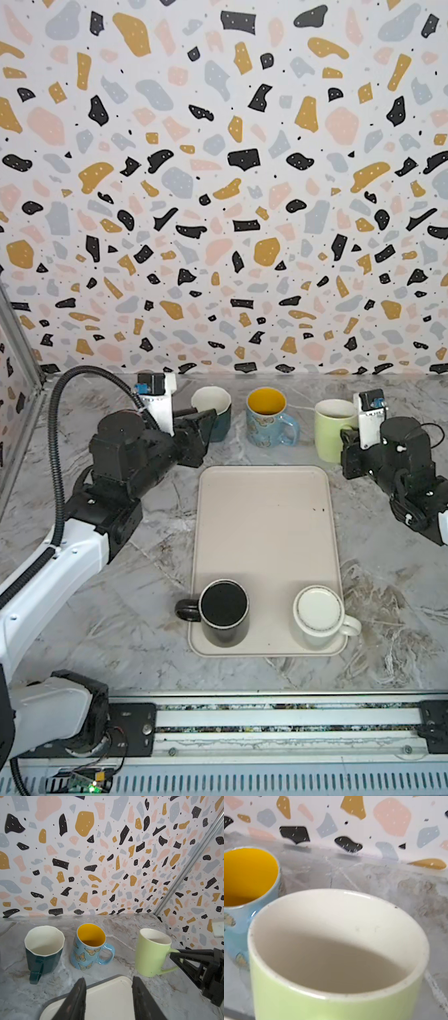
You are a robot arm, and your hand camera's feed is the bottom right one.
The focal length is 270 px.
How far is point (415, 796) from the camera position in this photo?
0.395m

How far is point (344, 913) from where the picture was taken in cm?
15.9

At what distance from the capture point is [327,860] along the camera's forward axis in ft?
1.488

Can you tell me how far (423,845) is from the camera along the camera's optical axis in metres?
0.444

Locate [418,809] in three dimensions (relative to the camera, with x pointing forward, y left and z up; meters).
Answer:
(0.407, -0.119, 0.134)

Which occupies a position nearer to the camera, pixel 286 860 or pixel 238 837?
pixel 286 860

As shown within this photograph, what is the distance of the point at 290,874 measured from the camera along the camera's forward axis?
0.431 metres

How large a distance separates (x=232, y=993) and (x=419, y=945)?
253 mm

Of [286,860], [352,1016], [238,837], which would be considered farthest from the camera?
[238,837]

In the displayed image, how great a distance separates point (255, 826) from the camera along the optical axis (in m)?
0.510

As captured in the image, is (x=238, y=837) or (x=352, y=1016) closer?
(x=352, y=1016)

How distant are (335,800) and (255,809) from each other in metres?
0.153

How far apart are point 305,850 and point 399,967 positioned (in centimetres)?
38.1

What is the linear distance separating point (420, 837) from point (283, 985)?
15.44 inches

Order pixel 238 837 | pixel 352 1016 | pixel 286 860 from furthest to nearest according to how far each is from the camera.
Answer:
pixel 238 837, pixel 286 860, pixel 352 1016

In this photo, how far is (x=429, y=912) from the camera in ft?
1.247

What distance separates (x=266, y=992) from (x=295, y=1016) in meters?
0.015

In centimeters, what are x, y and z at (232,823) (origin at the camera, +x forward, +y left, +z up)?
(52.1, 20.0, 15.3)

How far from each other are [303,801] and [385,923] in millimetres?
354

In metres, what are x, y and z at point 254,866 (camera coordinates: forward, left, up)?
(0.295, 0.090, 0.043)

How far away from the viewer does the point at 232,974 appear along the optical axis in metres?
0.325

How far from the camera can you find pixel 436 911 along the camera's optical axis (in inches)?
15.01
